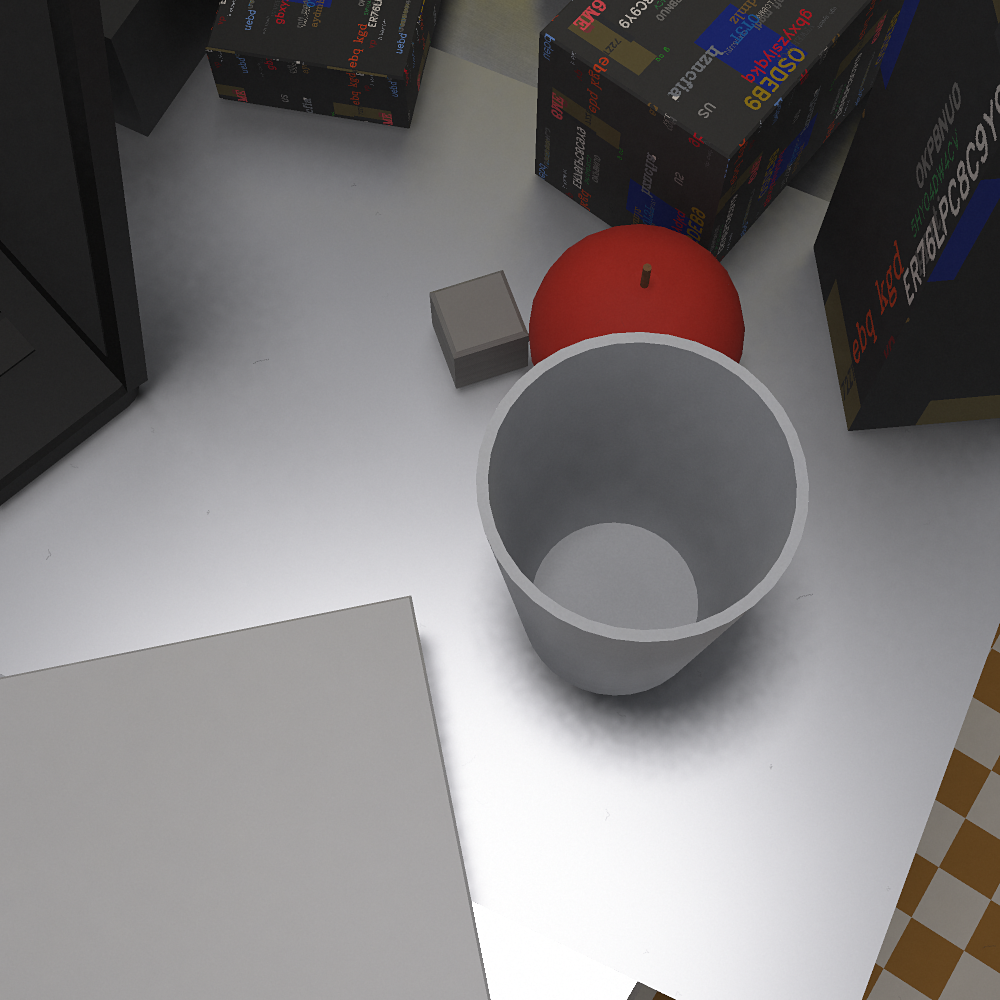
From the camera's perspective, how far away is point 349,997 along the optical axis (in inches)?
15.68

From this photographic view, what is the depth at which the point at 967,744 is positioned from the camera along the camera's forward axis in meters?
1.203

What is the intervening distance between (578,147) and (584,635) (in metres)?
0.195

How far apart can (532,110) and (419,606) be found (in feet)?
0.615

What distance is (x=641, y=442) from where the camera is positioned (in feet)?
1.440

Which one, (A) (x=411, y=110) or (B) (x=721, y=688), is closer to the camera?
(B) (x=721, y=688)

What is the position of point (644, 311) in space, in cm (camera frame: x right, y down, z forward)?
(4.2, -5.5, 44.8)

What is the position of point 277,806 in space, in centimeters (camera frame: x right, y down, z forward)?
(-6.0, 8.3, 41.6)

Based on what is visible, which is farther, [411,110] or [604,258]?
[411,110]

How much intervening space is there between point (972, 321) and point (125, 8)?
11.16 inches

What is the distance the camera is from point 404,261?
1.717 ft

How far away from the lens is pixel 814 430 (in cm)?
50.1

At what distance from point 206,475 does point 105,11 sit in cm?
15.3

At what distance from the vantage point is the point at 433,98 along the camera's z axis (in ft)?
1.794

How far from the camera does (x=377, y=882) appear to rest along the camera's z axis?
40.9cm

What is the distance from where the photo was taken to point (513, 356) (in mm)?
497

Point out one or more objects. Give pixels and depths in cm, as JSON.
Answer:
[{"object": "cup", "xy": [638, 504], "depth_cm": 47.2}]

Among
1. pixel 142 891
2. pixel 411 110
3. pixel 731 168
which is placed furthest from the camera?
pixel 411 110
